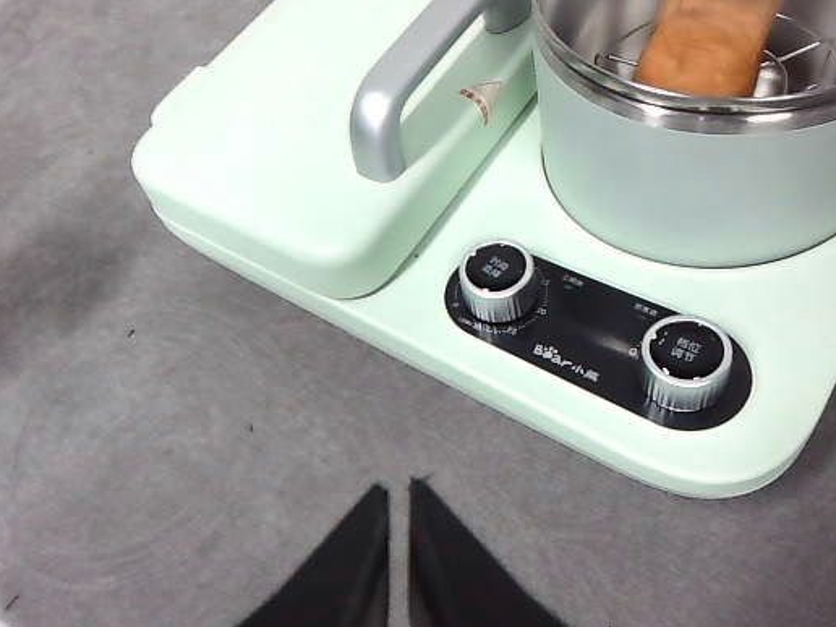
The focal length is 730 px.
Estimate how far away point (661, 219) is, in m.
0.30
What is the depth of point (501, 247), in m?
0.32
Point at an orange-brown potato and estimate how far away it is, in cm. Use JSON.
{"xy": [707, 28], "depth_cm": 28.6}
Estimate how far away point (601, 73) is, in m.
0.27
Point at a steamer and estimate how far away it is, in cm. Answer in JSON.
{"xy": [707, 174], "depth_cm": 27.3}
